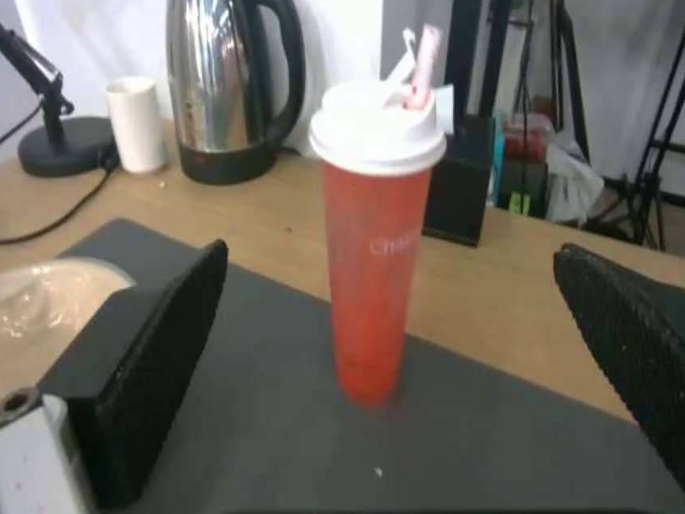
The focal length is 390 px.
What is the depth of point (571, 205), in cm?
172.1
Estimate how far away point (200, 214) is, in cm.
54.2
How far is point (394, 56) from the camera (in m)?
0.595
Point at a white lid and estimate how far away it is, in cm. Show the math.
Location: (363, 132)
Opposite edges: (313, 117), (445, 139)
Size in the image = √((445 − 313)² + (139 − 117)²) = 134 px
True size ≈ 8.6 cm
Depth = focal length × true size ÷ size in the image = 390 × 8.6 ÷ 134 = 25.0 cm
